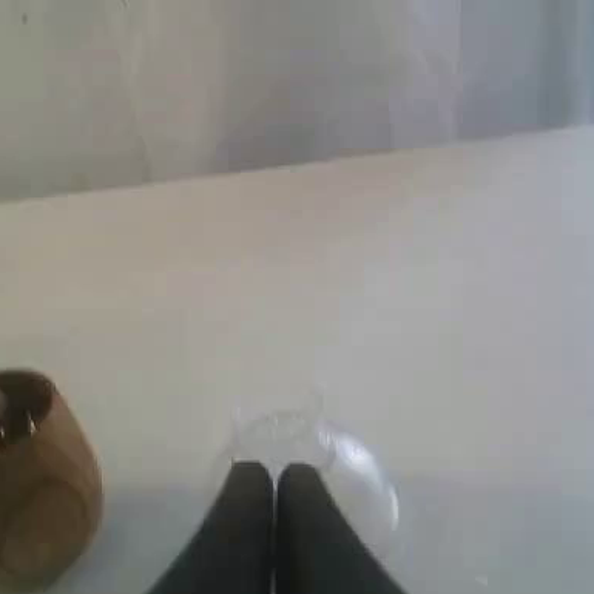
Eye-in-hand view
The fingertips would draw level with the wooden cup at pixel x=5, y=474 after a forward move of 0.160 meters.
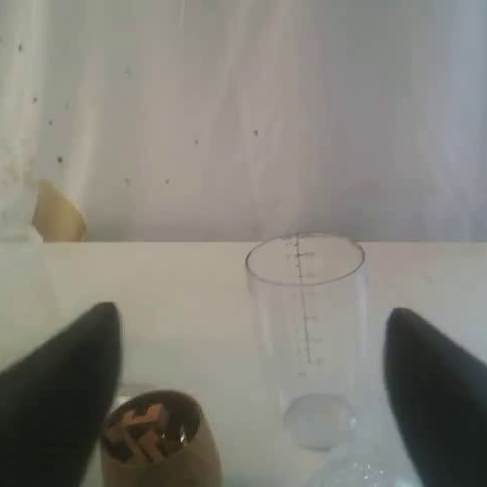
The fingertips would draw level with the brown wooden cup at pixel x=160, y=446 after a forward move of 0.127 meters.
